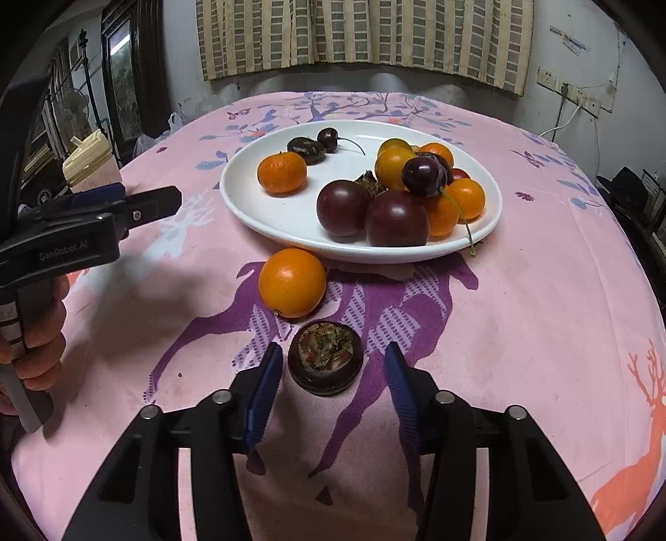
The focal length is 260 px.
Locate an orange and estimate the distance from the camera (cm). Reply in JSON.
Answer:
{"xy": [292, 282], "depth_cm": 13.1}

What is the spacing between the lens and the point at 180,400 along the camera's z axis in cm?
11.5

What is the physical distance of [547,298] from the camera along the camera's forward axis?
0.144 meters

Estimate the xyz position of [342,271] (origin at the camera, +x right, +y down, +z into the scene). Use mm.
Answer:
(5, -8, 168)

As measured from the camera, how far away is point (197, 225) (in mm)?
211

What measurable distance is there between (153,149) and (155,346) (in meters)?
0.484

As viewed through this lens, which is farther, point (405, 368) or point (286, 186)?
point (286, 186)

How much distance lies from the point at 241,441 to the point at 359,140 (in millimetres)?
325

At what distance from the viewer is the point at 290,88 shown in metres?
0.911

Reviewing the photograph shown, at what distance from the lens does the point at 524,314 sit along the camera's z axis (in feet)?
0.456

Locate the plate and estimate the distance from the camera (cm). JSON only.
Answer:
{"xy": [258, 207], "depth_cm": 20.3}

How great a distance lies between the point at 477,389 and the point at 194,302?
184mm

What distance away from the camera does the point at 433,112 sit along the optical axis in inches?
16.98

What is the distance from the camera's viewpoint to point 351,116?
38.5 cm

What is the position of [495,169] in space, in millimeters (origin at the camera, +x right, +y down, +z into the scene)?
(221, -157, 275)

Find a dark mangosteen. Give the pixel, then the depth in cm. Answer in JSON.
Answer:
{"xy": [326, 363], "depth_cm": 11.2}

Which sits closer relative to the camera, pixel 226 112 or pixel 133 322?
pixel 133 322

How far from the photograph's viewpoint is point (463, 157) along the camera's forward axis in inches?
9.23

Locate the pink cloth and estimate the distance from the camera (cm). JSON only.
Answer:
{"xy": [520, 316], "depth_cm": 13.9}

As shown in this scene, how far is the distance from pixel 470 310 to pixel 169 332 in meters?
0.197
